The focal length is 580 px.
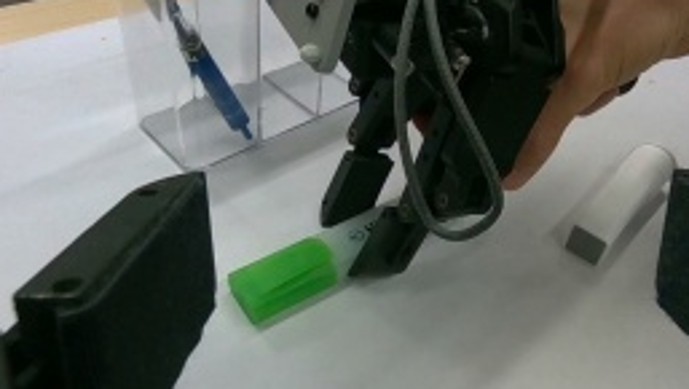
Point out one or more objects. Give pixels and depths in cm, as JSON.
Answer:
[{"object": "highlighter", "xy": [285, 277], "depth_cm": 24.3}]

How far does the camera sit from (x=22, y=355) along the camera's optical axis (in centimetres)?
6.8

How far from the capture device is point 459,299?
0.256 metres

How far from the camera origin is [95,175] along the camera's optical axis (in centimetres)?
29.8

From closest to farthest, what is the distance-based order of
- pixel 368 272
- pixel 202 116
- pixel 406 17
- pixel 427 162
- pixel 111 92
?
pixel 406 17 → pixel 427 162 → pixel 368 272 → pixel 202 116 → pixel 111 92

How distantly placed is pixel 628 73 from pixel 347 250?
0.135m

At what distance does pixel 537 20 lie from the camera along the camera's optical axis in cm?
18.2

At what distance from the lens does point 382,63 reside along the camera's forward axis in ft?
0.773

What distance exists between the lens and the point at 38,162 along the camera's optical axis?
0.994ft

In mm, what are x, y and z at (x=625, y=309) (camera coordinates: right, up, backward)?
(128, -52, -257)

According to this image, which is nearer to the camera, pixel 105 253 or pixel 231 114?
pixel 105 253

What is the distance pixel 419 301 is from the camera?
9.99 inches

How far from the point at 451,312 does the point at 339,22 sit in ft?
0.441

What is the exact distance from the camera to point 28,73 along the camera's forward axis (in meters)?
0.361

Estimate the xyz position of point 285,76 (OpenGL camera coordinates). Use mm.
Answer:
(-30, 62, -306)

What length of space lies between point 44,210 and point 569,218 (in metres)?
0.256

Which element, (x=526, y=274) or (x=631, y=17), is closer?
(x=631, y=17)

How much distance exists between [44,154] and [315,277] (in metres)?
0.163
